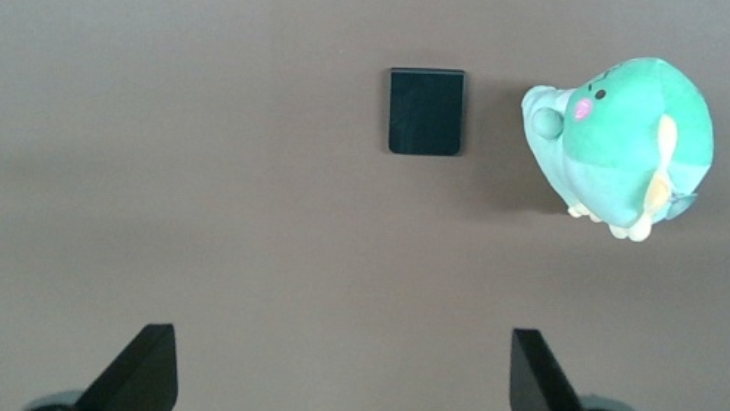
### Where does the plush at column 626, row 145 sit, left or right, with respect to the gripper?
right

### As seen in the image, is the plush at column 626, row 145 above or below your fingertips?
above

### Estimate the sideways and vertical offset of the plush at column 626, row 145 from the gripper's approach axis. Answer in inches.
right 7 and up 1

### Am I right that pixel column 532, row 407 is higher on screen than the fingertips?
no

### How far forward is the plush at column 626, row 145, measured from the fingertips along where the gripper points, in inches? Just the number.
9

